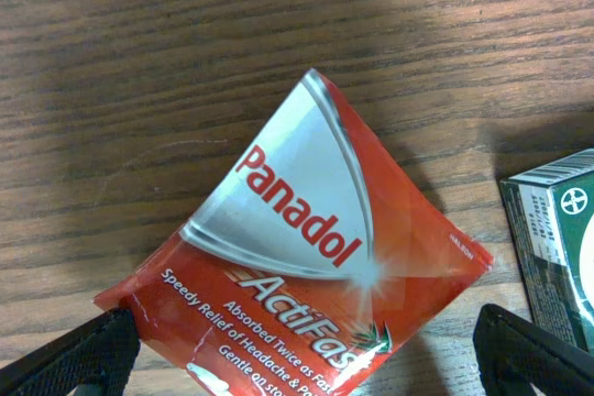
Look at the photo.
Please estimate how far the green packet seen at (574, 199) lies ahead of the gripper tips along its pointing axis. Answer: about 2.1 centimeters
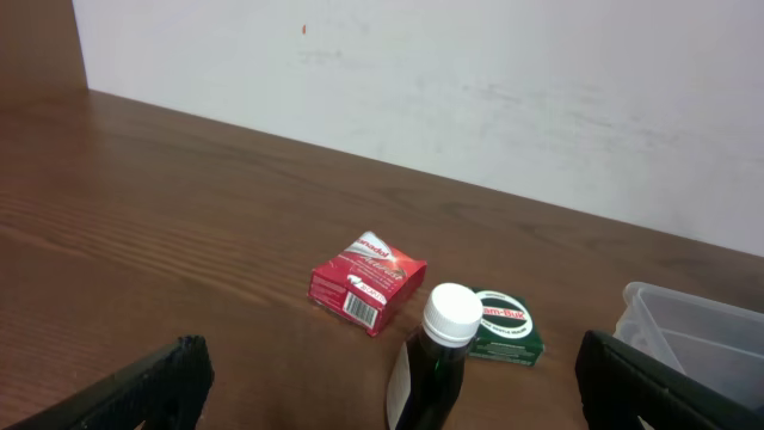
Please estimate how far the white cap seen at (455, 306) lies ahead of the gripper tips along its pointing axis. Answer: about 9.2 centimeters
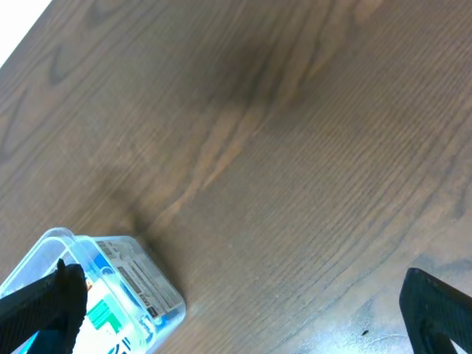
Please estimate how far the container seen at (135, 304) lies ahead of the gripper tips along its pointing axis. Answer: about 13.0 centimeters
